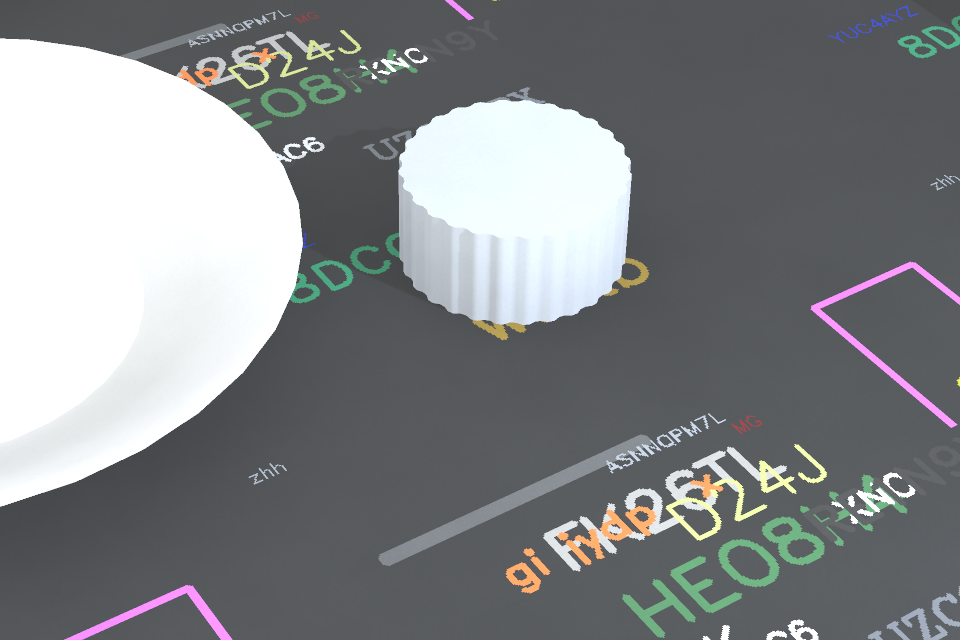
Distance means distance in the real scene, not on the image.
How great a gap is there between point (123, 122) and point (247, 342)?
0.344 feet

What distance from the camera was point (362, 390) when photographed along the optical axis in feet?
1.67

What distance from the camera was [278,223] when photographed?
0.52 meters

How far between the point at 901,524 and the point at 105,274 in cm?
20.5

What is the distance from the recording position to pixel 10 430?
1.610 feet

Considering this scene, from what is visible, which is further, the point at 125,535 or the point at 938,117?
the point at 938,117

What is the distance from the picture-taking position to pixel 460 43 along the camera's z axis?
2.048 feet

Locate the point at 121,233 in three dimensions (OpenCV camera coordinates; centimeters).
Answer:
(-9.2, -2.2, 54.6)

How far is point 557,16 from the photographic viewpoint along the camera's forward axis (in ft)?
2.09

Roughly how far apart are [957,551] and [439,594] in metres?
0.12

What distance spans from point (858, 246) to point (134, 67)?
0.648 ft

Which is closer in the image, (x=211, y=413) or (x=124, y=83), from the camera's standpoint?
(x=211, y=413)

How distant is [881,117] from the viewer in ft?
1.96

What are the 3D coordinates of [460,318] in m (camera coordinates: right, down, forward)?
(-0.005, 0.000, 0.530)

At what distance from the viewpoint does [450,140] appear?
0.54 meters

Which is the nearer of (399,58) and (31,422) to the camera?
(31,422)

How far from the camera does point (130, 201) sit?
1.809 feet

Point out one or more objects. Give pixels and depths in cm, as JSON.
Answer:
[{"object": "cap", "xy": [513, 211], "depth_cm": 51.8}]
